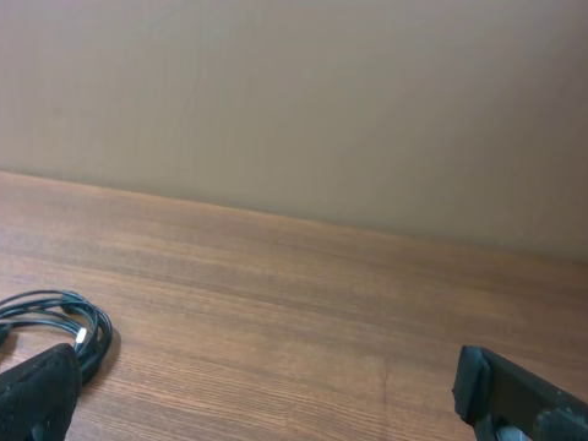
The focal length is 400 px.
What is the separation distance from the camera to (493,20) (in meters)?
0.51

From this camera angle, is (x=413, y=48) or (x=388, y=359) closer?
(x=388, y=359)

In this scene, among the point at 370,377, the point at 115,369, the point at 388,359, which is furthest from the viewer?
the point at 388,359

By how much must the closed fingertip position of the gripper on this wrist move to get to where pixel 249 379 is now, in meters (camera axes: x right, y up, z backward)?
(-0.033, -0.099, -0.237)

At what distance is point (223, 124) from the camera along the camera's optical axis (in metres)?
0.61

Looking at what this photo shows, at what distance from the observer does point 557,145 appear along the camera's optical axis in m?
0.57

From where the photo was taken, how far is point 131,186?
670mm

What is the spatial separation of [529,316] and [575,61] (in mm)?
332

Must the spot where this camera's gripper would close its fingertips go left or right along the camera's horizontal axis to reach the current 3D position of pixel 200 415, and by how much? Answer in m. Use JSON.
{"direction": "left", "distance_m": 0.065}

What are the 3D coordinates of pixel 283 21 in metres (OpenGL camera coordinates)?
(-0.015, 0.272, -0.539)

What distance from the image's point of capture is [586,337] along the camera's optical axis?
446 mm

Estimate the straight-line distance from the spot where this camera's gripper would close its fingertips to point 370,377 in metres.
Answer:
0.28

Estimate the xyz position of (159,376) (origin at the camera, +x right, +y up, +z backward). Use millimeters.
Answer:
(-110, -128, -320)

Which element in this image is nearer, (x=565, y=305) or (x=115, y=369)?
(x=115, y=369)

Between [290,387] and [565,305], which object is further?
[565,305]

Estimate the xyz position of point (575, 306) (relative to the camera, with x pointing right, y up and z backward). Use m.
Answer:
(0.343, -0.106, -0.501)

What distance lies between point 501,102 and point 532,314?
0.926 ft

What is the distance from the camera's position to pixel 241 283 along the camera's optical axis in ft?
1.49

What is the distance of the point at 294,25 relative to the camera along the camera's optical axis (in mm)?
539

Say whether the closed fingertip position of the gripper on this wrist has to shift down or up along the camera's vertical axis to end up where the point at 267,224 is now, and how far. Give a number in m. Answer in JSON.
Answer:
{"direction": "up", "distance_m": 0.028}

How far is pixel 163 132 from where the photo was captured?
2.048 ft

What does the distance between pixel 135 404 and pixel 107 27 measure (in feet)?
1.73

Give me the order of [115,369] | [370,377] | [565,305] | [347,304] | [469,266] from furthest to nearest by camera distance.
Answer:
[469,266] > [565,305] > [347,304] > [370,377] > [115,369]

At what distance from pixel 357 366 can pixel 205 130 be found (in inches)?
16.58

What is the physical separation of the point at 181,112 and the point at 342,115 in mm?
245

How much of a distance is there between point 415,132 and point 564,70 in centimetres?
19.5

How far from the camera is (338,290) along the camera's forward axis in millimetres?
468
